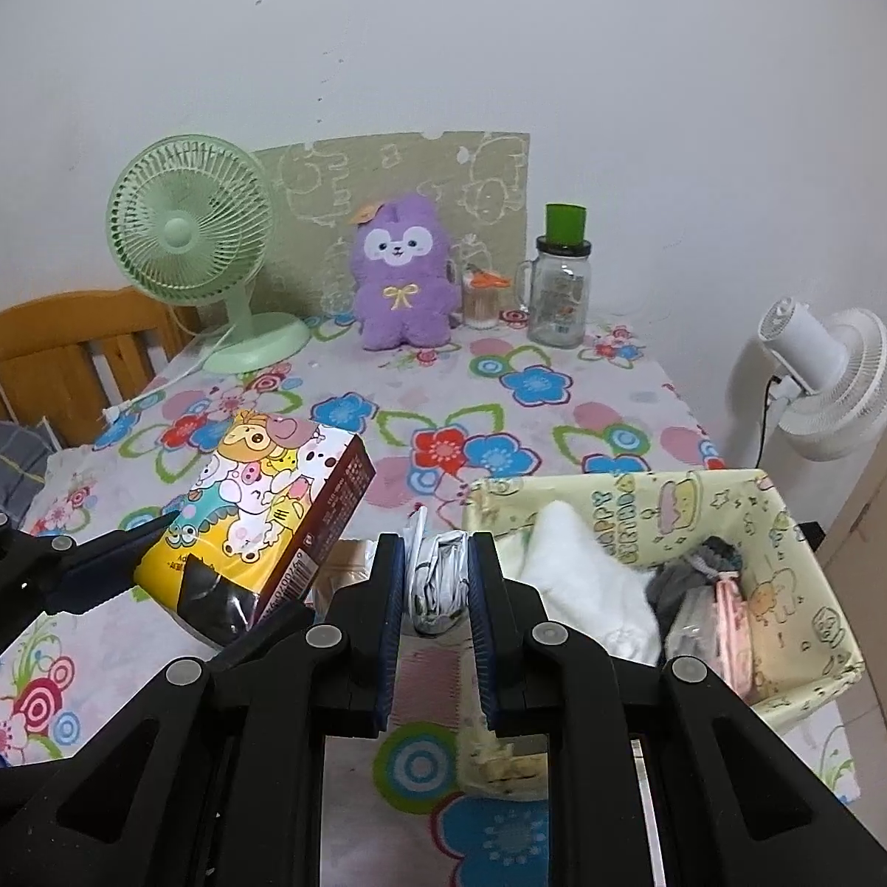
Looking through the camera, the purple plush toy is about 56.3 cm away.
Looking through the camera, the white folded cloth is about 19.8 cm away.
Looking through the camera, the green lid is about 50.0 cm away.
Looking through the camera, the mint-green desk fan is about 41.9 cm away.
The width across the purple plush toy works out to 12.9 cm.
